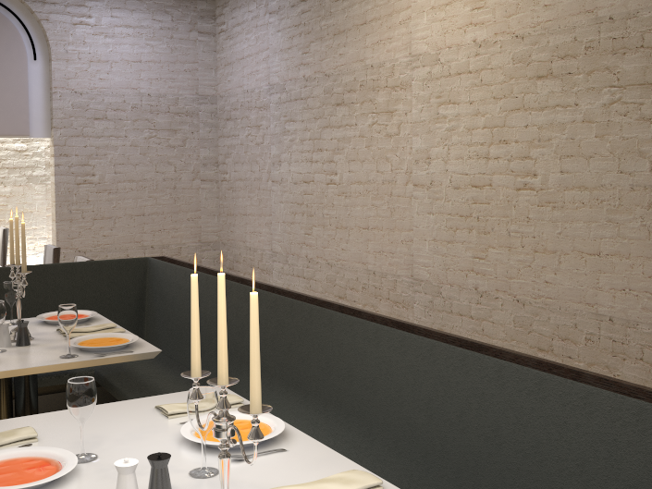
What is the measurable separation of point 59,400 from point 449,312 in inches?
113

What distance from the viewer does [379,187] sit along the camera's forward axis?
274 inches

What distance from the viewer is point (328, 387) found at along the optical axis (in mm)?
3364

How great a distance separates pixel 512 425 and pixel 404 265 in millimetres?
4274

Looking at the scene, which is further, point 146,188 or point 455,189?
point 146,188

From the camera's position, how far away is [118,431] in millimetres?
2627

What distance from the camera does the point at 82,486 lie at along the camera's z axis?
7.16 feet

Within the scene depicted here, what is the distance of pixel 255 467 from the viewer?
2.31 meters

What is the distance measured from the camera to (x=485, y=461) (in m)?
2.55

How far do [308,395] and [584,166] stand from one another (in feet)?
8.16

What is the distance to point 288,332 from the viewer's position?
368cm

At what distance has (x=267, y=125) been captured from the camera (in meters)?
8.73

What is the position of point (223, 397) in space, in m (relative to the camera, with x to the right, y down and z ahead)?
(-0.22, 0.33, 1.80)

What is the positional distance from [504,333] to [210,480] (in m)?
3.83

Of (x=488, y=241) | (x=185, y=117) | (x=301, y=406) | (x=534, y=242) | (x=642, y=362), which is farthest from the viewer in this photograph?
(x=185, y=117)

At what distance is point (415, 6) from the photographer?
20.8ft

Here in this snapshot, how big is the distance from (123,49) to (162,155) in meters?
1.30

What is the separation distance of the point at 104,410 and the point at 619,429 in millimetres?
1672

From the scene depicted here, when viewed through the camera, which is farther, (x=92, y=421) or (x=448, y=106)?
(x=448, y=106)

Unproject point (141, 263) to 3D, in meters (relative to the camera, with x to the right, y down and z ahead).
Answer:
(-1.21, 0.13, 5.38)

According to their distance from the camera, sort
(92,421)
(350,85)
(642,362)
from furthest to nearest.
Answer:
(350,85), (642,362), (92,421)

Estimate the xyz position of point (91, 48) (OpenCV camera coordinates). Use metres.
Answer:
(-2.64, -2.20, 9.07)
